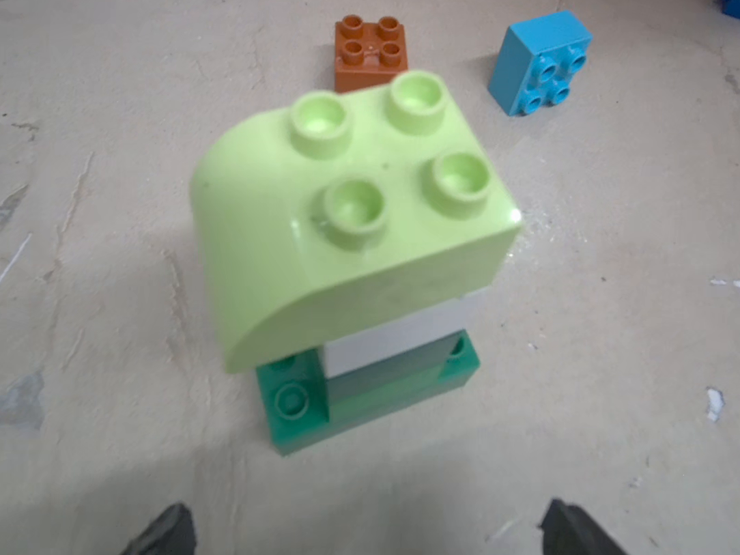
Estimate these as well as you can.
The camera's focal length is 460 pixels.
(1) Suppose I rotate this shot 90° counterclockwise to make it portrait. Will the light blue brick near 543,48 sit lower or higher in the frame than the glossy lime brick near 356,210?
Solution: higher
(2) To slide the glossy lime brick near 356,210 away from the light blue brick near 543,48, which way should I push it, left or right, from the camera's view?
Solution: left
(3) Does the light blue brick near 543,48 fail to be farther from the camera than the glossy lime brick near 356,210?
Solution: no
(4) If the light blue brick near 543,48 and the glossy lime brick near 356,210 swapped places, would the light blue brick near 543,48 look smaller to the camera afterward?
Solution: no
